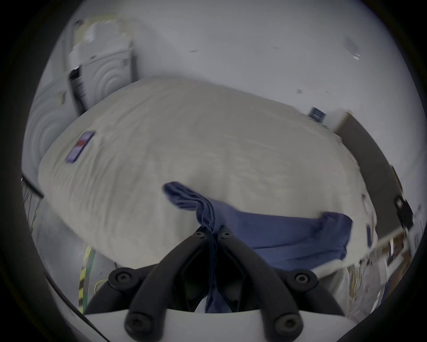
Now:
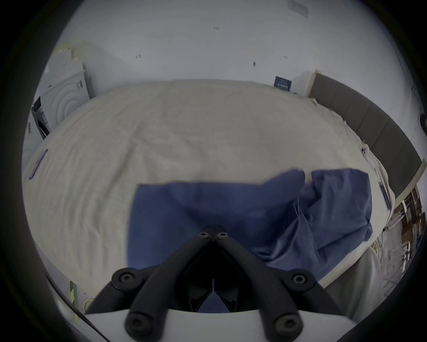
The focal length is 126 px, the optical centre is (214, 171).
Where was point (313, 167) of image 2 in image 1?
[320, 211]
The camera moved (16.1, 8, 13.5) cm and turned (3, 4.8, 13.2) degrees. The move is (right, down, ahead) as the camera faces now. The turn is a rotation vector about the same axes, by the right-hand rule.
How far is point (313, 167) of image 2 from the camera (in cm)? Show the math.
Same point in image 1: (320, 211)
Lens distortion: too large to triangulate
Depth by eye: about 22.1 cm
